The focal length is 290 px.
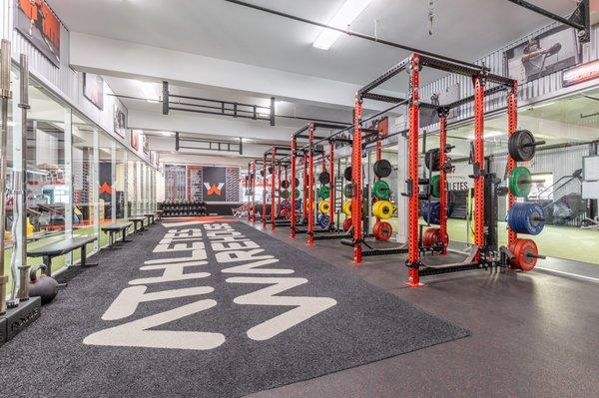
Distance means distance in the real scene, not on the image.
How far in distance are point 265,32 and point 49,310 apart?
14.0 feet

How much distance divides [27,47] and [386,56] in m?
4.96

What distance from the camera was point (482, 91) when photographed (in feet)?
11.8

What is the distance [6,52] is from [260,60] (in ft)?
12.4

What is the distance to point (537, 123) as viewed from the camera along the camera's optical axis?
7180 mm

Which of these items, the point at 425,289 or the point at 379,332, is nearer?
the point at 379,332

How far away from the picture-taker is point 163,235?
7.21 m

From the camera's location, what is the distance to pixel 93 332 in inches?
80.4

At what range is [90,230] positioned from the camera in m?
8.16

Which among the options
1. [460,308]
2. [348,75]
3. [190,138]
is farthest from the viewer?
[190,138]

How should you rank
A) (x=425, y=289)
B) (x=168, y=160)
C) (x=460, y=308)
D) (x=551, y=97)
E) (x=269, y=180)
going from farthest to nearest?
1. (x=269, y=180)
2. (x=168, y=160)
3. (x=551, y=97)
4. (x=425, y=289)
5. (x=460, y=308)

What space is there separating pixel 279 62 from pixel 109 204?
10843 millimetres

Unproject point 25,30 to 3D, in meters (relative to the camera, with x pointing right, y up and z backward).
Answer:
(-2.86, 1.76, -2.98)

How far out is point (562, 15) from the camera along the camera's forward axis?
3.86m

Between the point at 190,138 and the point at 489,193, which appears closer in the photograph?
the point at 489,193

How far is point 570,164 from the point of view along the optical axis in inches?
394

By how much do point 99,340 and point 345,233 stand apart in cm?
498

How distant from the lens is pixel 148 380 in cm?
149

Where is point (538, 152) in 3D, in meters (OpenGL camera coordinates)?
(9.22, 1.81, -11.02)

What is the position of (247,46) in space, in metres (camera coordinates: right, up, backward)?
(-0.87, 2.53, -4.73)

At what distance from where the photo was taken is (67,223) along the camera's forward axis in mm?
4160

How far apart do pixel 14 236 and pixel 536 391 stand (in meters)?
3.96

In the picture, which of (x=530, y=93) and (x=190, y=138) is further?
(x=190, y=138)
